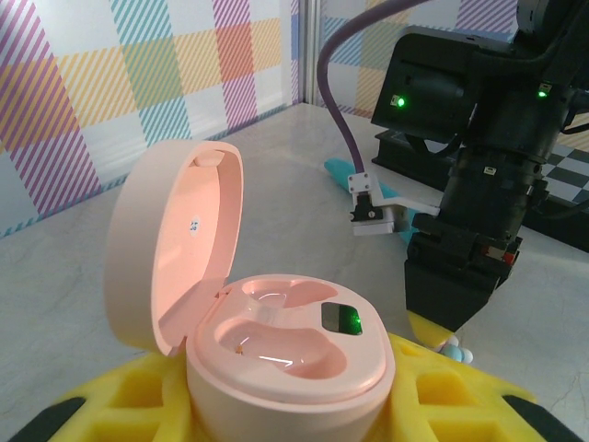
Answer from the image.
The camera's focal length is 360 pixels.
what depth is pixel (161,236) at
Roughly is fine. 0.06 m.
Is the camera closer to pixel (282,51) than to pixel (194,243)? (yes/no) No.
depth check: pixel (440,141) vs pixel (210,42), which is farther Pixel (210,42).
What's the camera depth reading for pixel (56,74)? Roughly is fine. 0.43 m.
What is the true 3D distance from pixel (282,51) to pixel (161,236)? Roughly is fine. 0.78 m.
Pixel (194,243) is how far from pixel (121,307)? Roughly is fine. 0.04 m.
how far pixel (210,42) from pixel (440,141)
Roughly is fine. 0.48 m.
